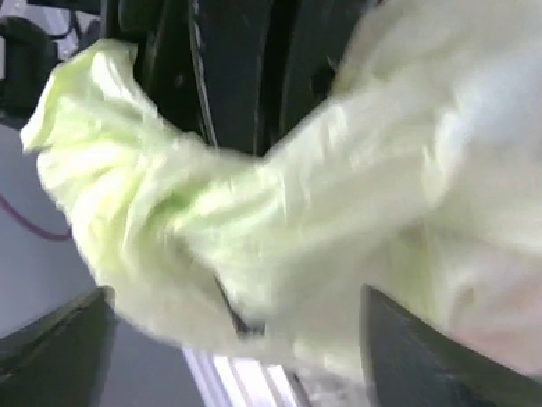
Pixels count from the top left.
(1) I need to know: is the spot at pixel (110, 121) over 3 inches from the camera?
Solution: Yes
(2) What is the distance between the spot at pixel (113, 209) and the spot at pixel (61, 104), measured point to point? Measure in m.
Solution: 0.039 metres
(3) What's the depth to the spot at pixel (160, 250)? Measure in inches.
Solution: 5.9 inches
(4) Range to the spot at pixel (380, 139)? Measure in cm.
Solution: 14.0 centimetres
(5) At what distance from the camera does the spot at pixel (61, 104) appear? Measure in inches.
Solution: 6.3 inches
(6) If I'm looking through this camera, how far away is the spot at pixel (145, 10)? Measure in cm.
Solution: 14.4 centimetres
